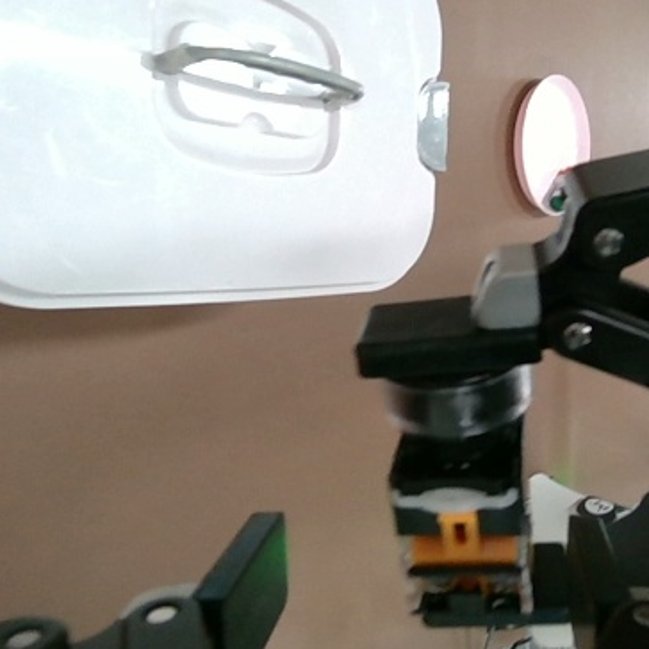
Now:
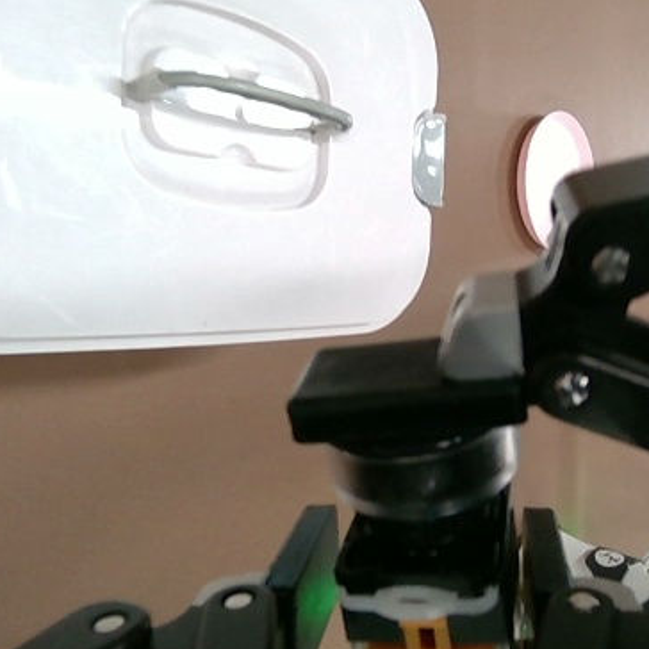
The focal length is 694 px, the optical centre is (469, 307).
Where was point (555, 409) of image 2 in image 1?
[564, 350]
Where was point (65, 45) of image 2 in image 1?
[100, 21]
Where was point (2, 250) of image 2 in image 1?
[50, 214]
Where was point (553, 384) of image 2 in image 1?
[563, 332]
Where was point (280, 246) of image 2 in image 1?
[296, 210]
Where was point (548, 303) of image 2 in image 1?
[560, 270]
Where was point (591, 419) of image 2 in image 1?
[591, 358]
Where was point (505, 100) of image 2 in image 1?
[504, 64]
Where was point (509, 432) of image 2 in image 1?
[526, 370]
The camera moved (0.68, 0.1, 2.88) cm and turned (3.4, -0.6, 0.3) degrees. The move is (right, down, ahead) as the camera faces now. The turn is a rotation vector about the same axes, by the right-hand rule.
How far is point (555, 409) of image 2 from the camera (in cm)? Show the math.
Match in image 1: (564, 350)
Lens distortion: small
With the camera's turn undone = (564, 350) rotated by (-3.4, 0.6, -0.3) degrees = (572, 391)
Disparity in y = 391 − 409 = -18 px
Pixels from centre = 391 − 307 = 84 px
Depth = (focal length × move down − pixels from centre × move ahead) / disparity = (694 × 0.1 − 84 × 2.88) / (-18) = (69.4 − 241.92) / (-18) = -172.52 / (-18) = 9.6 cm
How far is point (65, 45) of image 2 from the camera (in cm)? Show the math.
Match in image 1: (100, 21)
Lens distortion: small
With the camera's turn undone = (100, 21) rotated by (-3.4, 0.6, -0.3) degrees = (116, 71)
Disparity in x = 116 − 65 = 51 px
Pixels from centre = 116 − 469 = -353 px
Depth = (focal length × move right − pixels from centre × move ahead) / disparity = (694 × 0.68 − (-353) × 2.88) / 51 = (471.92 − (-1016.64)) / 51 = 1488.56 / 51 = 29.2 cm
